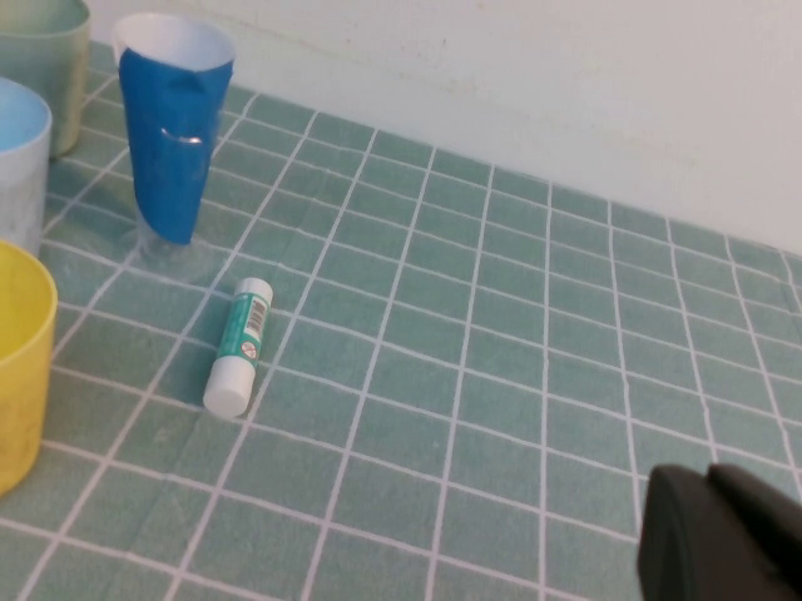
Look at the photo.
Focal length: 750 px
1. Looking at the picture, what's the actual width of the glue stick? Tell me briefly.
1.9 cm
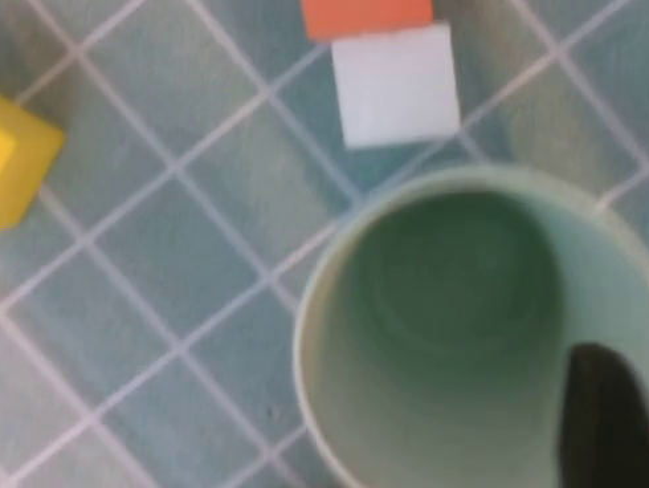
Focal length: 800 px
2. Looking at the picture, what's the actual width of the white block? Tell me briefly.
3.4 cm
